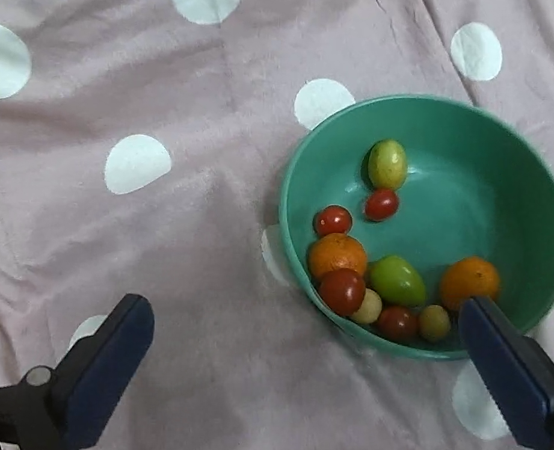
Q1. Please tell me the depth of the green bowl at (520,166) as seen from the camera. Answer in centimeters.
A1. ~24.5 centimeters

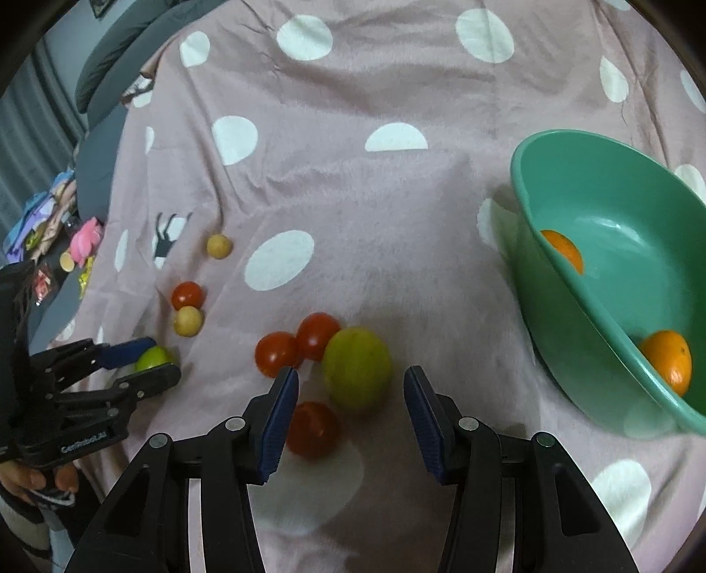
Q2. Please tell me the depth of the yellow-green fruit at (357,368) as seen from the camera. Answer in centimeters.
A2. ~11.7 centimeters

